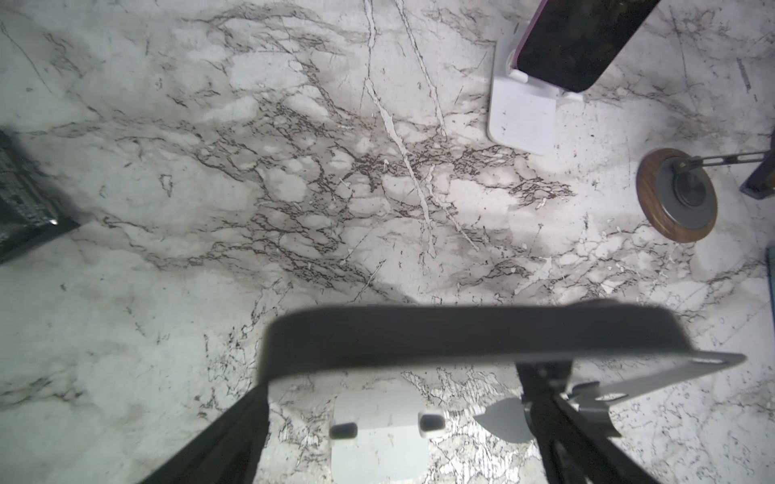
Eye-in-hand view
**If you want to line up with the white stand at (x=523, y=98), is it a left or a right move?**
right

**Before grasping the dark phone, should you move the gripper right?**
yep

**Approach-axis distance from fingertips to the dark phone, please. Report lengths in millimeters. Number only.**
175

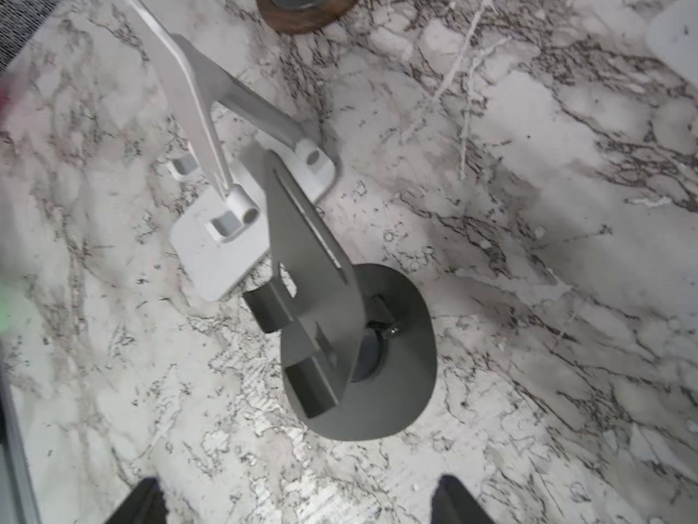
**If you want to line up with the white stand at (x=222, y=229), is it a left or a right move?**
left

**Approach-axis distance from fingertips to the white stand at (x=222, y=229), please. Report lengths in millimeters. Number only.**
155

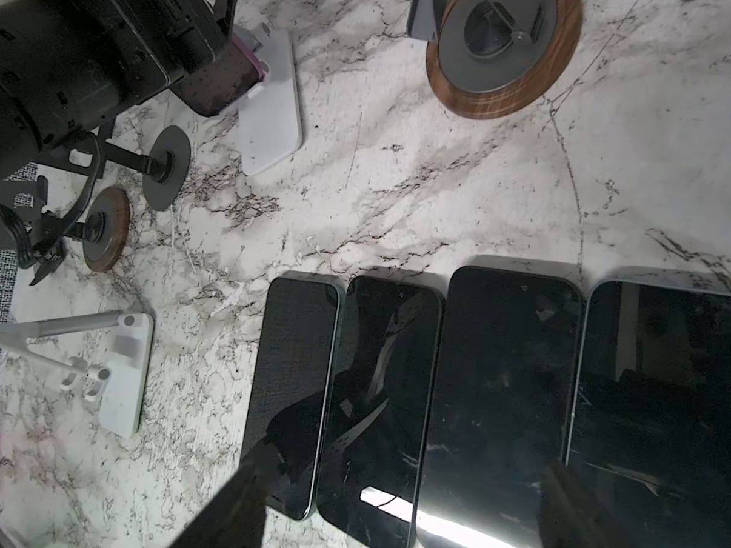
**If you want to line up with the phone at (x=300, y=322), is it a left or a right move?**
left

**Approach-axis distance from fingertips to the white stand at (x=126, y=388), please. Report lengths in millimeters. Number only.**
240

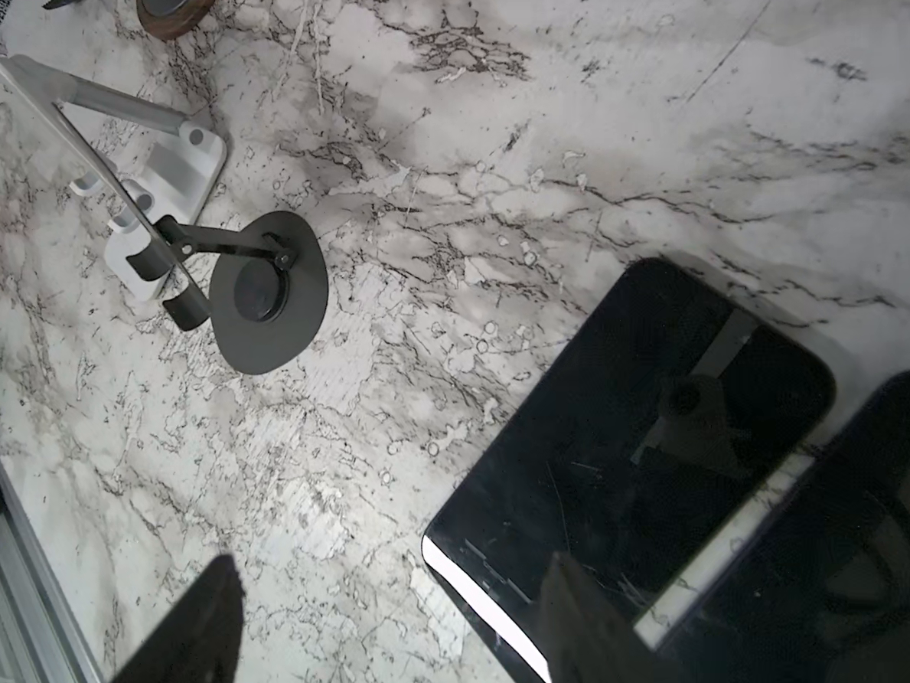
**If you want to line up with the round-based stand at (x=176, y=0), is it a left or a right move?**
left

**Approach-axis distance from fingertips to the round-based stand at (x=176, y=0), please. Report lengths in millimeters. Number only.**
345

